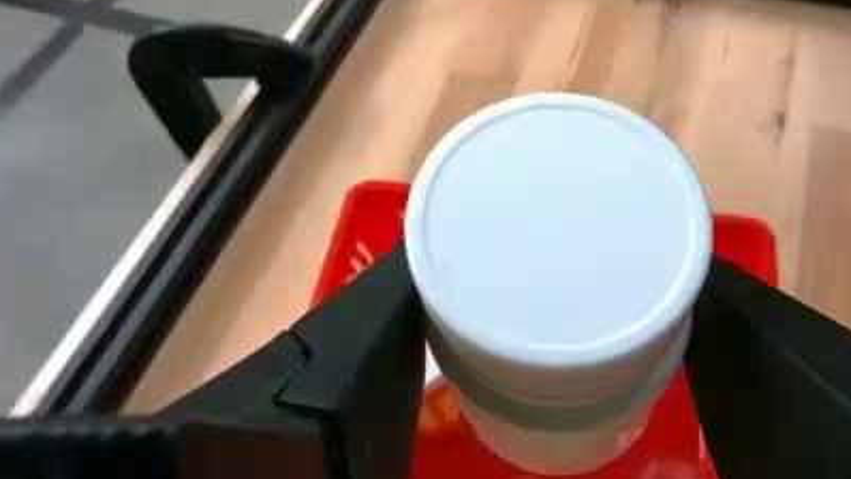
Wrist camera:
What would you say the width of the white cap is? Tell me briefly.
Measured across, the white cap comes to 3.3 cm.

